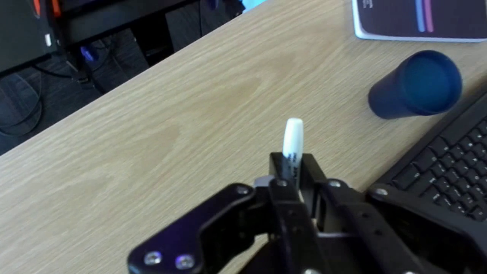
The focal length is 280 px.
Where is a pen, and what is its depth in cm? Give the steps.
Pixel: (293, 132)
Endpoints: (282, 151), (302, 153)
Apparent size = sqrt((302 - 282)^2 + (153 - 151)^2) = 20 px
Actual size: about 1.2 cm
Depth = focal length * actual size / apparent size = 280 * 1.2 / 20 = 16.8 cm
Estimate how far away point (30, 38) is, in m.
0.40
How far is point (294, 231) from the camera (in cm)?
8.8
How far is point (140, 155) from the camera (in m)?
0.35
